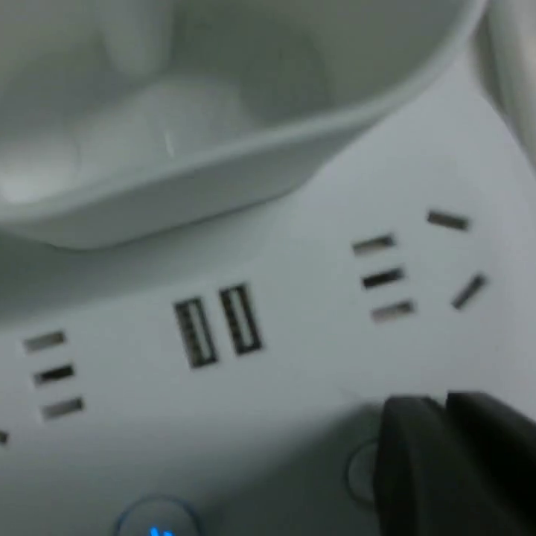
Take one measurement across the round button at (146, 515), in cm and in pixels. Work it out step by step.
Physical size ≈ 1.4 cm
Opposite edges: (120, 515), (196, 515)
Apparent size = 196 - 120 = 76 px
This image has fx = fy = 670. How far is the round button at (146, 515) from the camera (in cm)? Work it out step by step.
Distance = focal length * physical size / apparent size = 670 * 1.4 / 76 = 12.3 cm
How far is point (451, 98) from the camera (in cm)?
12.5
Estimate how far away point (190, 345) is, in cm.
12.1
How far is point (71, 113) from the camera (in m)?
0.12
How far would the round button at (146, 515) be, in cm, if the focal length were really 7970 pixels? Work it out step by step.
Distance = focal length * physical size / apparent size = 7970 * 1.4 / 76 = 146.8 cm
